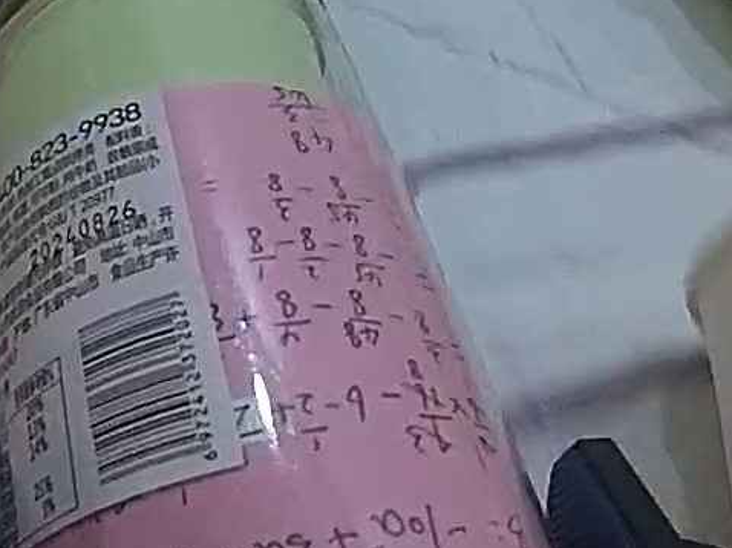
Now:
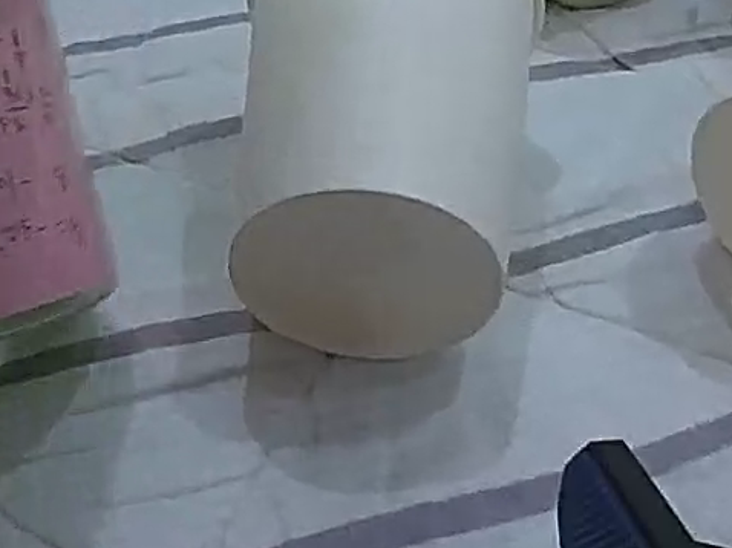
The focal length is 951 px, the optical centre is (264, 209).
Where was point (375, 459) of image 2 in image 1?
out of view
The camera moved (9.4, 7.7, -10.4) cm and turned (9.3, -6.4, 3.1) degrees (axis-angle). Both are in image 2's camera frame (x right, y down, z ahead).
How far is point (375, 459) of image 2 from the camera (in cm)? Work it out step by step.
In image 1: out of view, so can't triangulate
Depth by eye ≈ 17.2 cm
